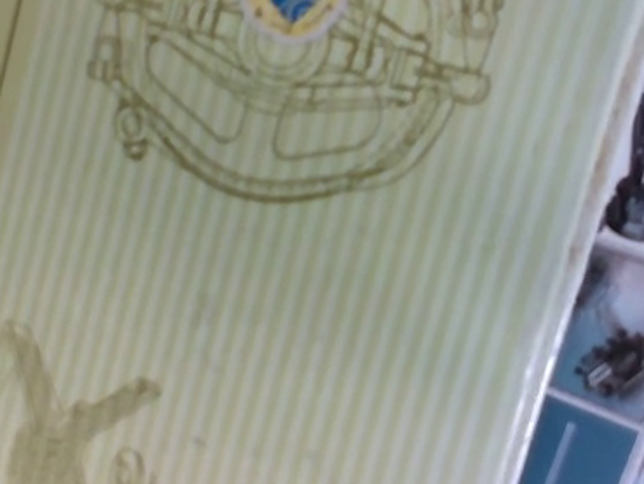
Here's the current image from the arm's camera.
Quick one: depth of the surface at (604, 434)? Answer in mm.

171 millimetres

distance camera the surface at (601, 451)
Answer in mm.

172 millimetres

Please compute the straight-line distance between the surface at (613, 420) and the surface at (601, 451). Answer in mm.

6 millimetres

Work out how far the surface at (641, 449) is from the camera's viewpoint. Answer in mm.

170 millimetres

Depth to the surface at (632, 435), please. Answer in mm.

170 millimetres

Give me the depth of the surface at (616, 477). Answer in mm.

171 millimetres

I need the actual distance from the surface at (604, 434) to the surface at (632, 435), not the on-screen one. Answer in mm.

4 millimetres

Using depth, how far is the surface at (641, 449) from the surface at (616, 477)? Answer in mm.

6 millimetres

